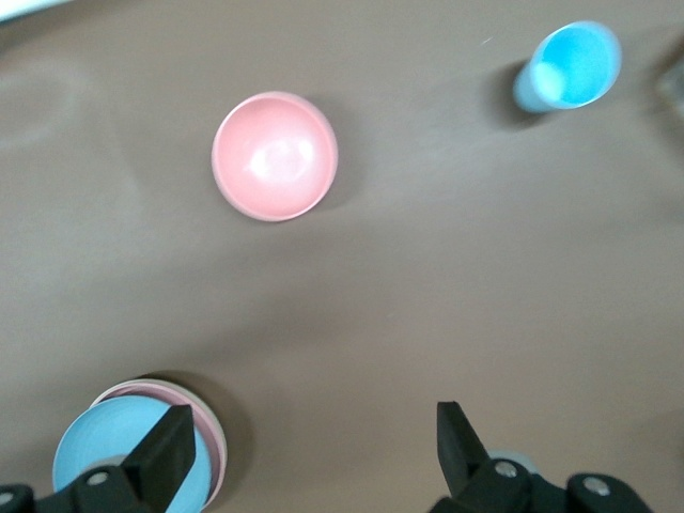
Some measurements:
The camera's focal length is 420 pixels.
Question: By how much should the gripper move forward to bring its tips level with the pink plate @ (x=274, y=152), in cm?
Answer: 35.1 cm

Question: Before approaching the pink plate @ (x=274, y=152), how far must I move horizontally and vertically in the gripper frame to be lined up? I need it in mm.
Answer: left 70 mm, then up 147 mm

